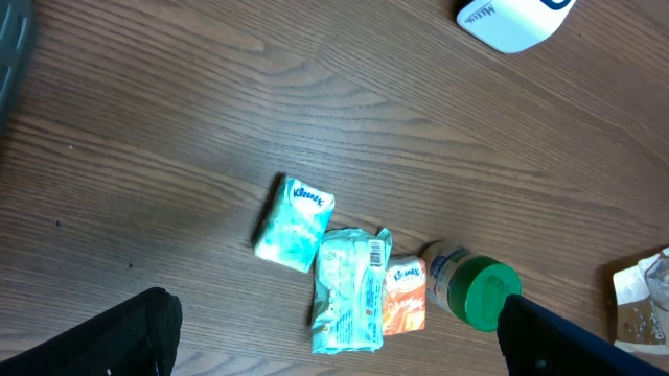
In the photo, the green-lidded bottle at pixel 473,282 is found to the right of the gripper.
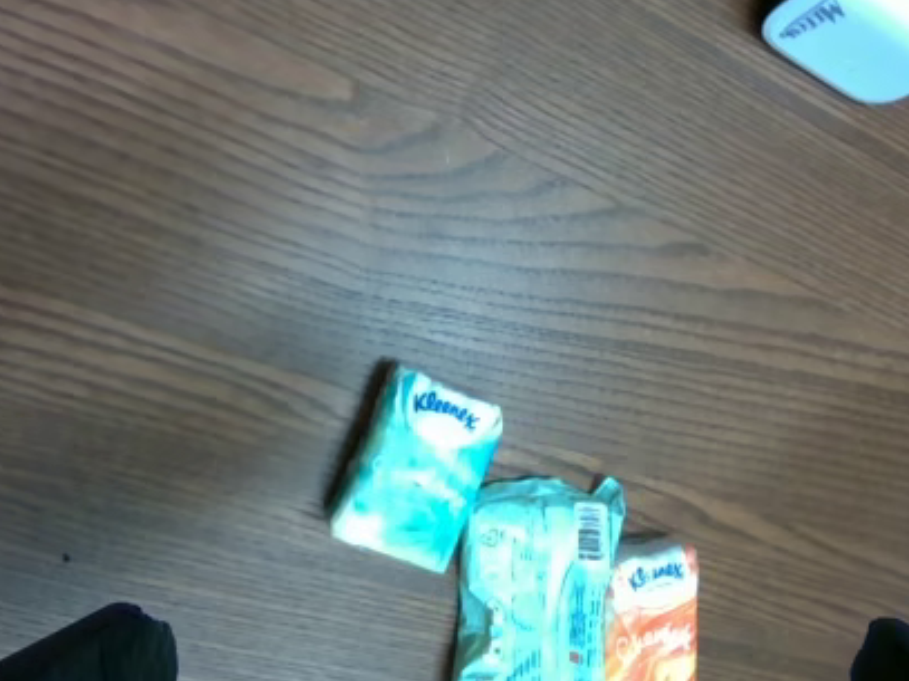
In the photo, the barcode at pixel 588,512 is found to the right of the gripper.
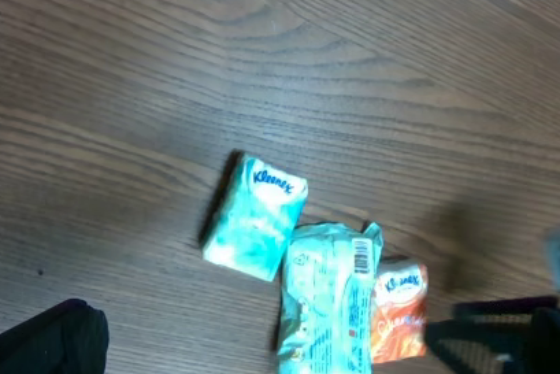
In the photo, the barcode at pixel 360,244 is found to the right of the gripper.
